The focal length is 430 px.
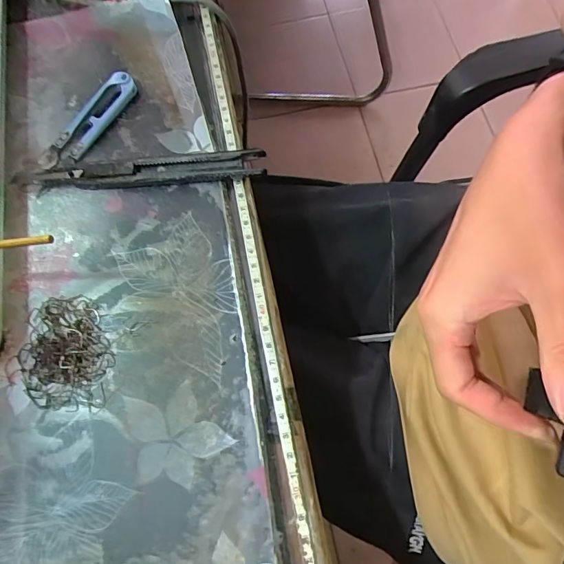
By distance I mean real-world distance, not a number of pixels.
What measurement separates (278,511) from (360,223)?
22.7cm

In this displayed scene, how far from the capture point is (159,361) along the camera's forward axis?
24.8 cm

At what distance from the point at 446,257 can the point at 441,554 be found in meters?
0.244

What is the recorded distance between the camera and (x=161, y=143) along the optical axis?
293 millimetres

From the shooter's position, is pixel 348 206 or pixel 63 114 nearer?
pixel 63 114

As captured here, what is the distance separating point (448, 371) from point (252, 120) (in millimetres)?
935

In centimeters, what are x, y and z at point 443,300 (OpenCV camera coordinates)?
(7.7, 0.9, 20.5)

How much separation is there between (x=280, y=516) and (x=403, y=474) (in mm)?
128

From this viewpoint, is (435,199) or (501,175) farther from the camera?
(435,199)

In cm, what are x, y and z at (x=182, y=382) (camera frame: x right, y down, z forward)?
(-5.6, 5.7, 24.4)

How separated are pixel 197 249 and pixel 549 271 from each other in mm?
186

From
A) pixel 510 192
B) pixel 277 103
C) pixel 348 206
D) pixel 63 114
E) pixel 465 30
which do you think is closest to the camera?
pixel 510 192

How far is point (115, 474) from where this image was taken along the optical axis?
0.758 ft

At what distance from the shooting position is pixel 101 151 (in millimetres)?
290

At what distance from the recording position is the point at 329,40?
1120mm

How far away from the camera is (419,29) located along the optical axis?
1.203 metres

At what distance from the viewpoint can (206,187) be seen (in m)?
0.281

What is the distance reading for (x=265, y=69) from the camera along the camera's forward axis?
1.113 metres

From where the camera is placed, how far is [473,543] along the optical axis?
0.303 meters

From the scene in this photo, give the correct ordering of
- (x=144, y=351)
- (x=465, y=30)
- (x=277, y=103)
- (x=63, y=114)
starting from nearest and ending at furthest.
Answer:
(x=144, y=351)
(x=63, y=114)
(x=277, y=103)
(x=465, y=30)

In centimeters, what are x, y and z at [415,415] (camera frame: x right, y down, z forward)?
(9.8, 9.9, 31.9)

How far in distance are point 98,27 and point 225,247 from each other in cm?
19.6
